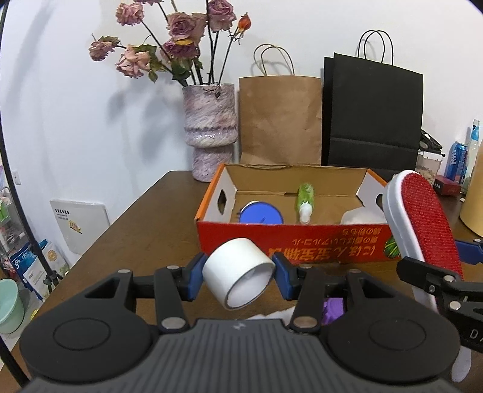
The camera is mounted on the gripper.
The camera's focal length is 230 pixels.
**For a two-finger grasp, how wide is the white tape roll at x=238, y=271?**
3.9 centimeters

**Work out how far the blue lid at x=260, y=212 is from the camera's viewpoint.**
34.0 centimeters

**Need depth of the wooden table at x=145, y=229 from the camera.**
37.2 centimeters

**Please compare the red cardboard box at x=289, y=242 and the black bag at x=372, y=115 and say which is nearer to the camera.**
the red cardboard box

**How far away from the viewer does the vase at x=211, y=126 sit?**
47.7 centimeters

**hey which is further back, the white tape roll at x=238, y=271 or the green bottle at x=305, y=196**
the green bottle

